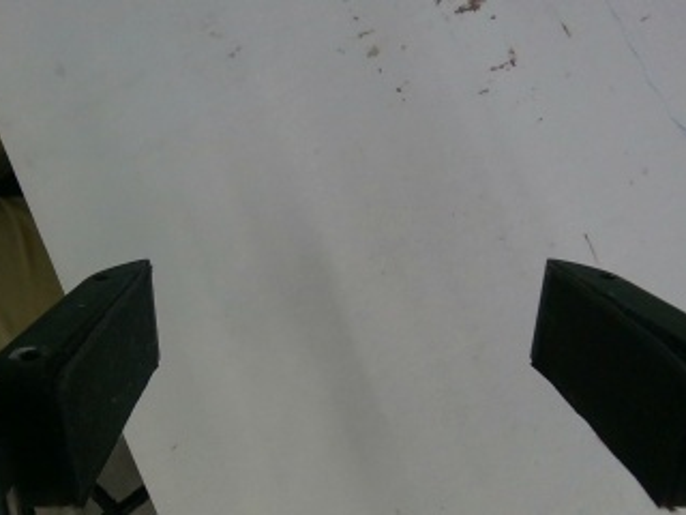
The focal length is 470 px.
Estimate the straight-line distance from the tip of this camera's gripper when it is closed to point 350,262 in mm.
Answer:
110

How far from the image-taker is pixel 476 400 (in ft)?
0.730

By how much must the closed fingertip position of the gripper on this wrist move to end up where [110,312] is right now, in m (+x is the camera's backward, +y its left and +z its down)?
(0.040, 0.037, 0.003)

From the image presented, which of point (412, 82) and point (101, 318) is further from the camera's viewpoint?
point (412, 82)

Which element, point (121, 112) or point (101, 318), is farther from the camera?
point (121, 112)

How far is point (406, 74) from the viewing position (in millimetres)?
230

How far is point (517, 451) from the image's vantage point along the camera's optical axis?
0.730 ft

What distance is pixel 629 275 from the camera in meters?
0.231

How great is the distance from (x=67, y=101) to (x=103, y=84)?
0.020 metres

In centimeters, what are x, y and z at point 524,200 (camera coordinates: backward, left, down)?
(-23.0, -8.5, -2.7)

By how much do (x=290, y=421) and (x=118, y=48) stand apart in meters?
0.201

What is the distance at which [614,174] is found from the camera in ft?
0.766

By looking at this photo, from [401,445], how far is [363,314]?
63mm

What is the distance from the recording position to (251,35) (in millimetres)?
226

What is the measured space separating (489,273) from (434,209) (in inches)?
1.57

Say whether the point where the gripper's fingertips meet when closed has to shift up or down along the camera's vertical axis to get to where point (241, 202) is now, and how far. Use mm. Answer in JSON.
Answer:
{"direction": "up", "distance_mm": 33}

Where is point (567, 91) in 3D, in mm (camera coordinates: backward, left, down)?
(-235, -108, -81)

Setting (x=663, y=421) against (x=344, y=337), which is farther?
(x=344, y=337)

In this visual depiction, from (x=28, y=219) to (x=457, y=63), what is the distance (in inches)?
13.06

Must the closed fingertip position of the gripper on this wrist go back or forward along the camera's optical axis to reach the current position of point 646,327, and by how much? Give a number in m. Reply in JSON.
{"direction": "back", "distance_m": 0.038}

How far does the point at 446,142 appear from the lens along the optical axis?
22.9 cm

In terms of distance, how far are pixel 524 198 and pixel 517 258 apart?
2.9cm

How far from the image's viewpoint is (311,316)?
0.721ft

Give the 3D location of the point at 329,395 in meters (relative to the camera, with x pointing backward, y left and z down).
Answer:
(-0.218, 0.007, 0.065)

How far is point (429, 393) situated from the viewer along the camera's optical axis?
0.221 metres
